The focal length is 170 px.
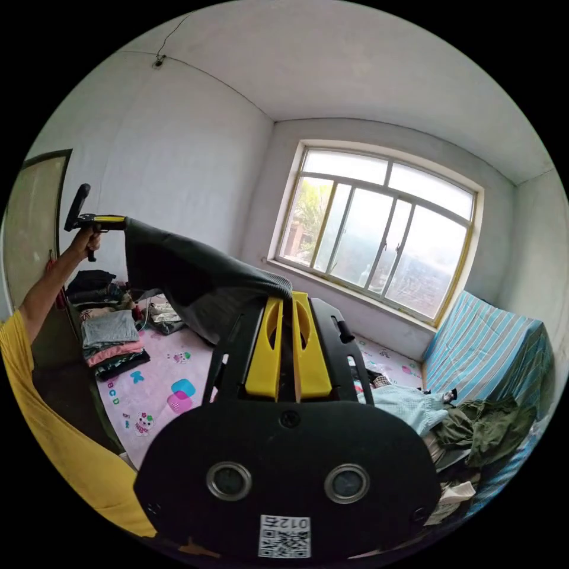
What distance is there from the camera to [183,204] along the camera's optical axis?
139.8 centimetres

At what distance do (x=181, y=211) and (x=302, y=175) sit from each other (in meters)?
1.618

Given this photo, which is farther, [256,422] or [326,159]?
[326,159]

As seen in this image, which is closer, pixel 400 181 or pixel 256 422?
pixel 256 422

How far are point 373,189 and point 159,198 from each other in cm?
231.2

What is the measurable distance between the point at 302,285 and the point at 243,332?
2.154 m

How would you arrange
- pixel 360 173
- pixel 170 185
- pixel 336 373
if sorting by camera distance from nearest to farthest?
pixel 336 373, pixel 170 185, pixel 360 173

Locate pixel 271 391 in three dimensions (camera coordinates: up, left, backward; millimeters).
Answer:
(-40, 6, -58)

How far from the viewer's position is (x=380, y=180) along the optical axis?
153.6cm

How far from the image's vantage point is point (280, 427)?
0.135 feet

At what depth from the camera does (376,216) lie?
1.691 meters

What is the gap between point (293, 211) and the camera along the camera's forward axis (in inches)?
86.48

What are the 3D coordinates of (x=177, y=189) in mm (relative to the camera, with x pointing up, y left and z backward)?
(979, 1068, -1260)

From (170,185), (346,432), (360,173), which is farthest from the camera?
(360,173)

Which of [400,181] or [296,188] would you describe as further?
[296,188]

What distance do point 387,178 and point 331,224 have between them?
0.929m

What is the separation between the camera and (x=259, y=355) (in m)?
0.071

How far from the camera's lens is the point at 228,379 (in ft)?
0.197

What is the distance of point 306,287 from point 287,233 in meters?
0.828

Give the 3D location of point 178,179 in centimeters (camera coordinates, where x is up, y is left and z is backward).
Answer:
(106.6, 104.9, -120.8)

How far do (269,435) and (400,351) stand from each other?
7.681 ft

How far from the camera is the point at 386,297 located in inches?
72.24

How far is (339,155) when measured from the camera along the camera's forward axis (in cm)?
166.5
